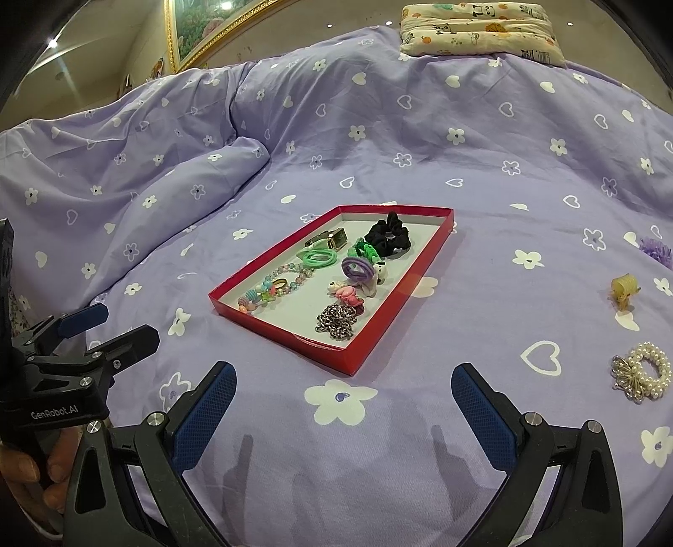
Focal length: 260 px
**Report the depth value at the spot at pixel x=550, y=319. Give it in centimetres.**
17.7 centimetres

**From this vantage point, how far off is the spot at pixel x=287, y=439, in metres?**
0.133 metres

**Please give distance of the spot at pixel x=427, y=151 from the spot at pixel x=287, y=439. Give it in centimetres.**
59.2 centimetres

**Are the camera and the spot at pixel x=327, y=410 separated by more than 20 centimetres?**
no

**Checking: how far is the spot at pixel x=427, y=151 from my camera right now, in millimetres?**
506 millimetres

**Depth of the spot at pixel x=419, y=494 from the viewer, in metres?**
0.095 metres

